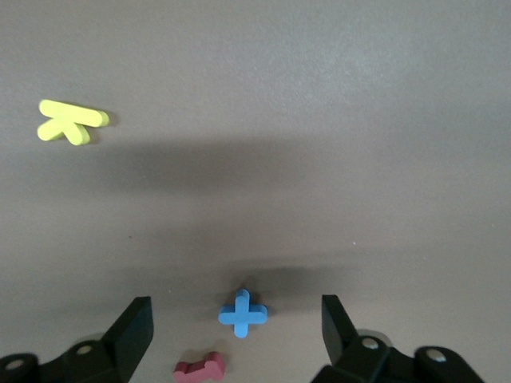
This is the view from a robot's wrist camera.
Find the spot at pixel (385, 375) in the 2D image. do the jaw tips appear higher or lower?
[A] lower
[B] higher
[B] higher
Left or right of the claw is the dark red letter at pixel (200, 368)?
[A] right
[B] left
[B] left
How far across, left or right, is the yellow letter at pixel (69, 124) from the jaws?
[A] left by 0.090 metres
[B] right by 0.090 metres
[A] left by 0.090 metres
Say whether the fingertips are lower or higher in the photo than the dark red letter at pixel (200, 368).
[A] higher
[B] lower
[A] higher
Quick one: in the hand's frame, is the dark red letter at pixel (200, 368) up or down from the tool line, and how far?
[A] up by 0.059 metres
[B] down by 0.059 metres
[B] down by 0.059 metres
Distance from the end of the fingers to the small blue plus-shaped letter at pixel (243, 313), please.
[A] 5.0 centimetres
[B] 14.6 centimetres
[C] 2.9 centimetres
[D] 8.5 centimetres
[C] 2.9 centimetres
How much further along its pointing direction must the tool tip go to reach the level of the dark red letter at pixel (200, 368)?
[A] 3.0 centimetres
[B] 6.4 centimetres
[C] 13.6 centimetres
[A] 3.0 centimetres
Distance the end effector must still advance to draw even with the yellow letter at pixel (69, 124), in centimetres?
1.2 centimetres
